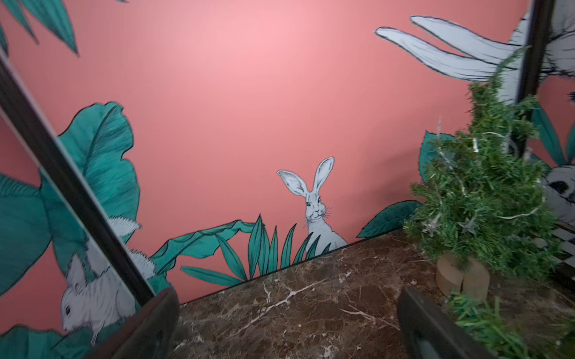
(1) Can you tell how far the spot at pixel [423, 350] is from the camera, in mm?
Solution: about 83 mm
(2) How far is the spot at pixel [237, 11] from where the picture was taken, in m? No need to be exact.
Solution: about 0.46 m
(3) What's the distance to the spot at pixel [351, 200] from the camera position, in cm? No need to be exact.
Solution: about 70 cm
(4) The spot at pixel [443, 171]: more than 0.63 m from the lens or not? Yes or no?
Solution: no
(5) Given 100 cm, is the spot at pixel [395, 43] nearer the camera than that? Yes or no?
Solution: yes
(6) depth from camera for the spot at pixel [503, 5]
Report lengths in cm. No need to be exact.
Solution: about 56 cm
